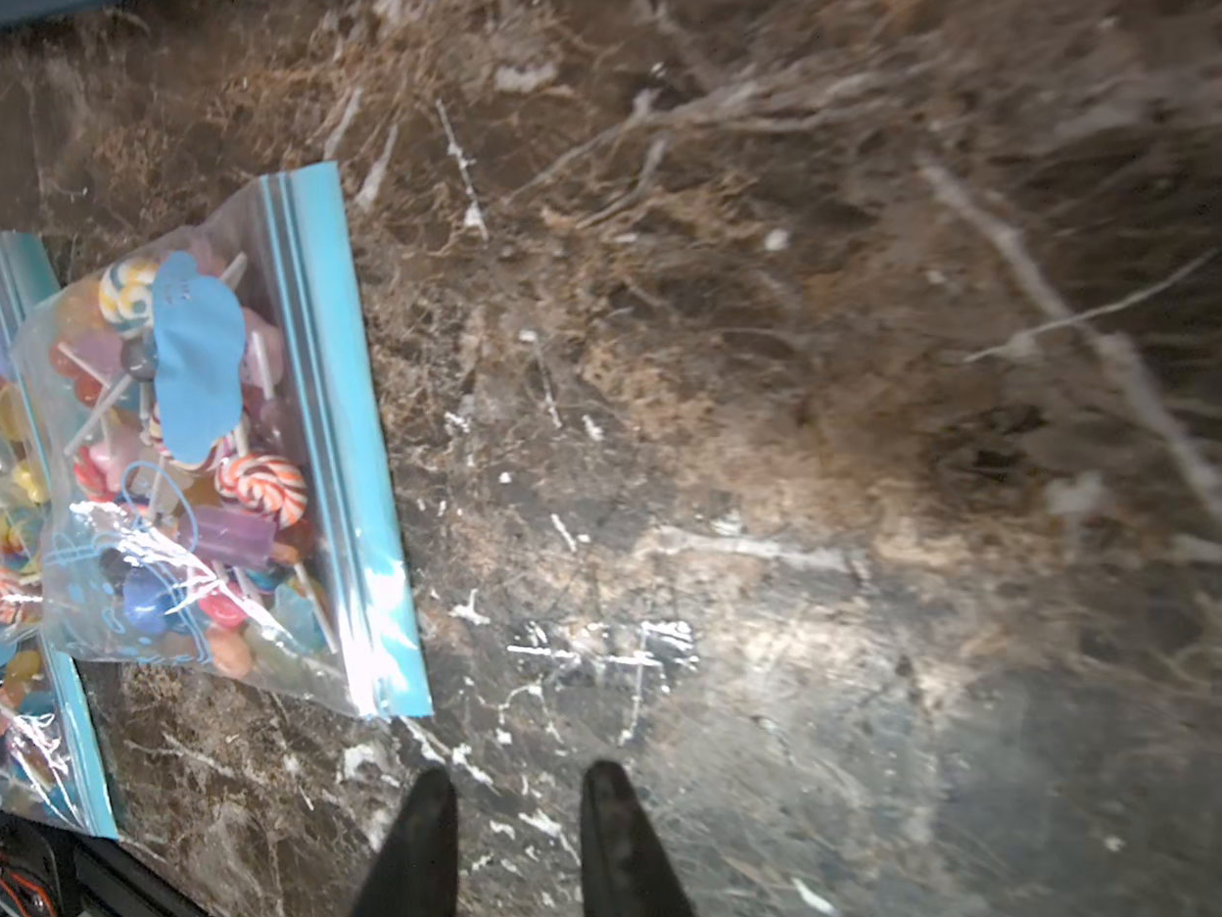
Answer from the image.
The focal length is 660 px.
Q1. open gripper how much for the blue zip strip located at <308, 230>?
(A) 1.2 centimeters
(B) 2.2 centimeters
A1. B

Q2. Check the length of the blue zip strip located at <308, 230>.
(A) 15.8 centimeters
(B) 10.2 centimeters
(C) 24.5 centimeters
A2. A

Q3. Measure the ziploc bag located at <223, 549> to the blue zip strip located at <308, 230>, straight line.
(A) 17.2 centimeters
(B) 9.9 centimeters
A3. B

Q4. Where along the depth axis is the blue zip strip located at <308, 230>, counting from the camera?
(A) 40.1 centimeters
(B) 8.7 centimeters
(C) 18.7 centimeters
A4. C

